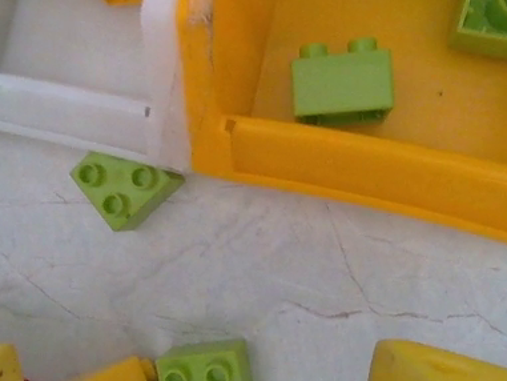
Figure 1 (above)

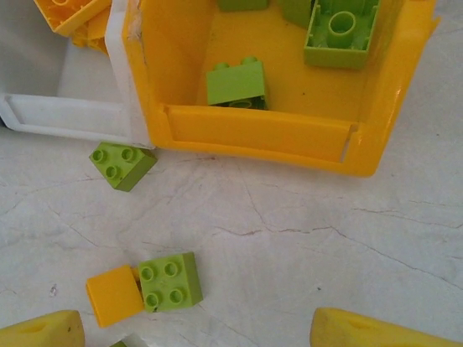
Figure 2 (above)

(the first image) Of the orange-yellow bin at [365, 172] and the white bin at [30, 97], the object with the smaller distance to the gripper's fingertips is the orange-yellow bin.
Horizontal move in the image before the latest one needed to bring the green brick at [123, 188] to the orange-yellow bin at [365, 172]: right.
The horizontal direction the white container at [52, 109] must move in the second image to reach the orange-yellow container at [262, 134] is right.
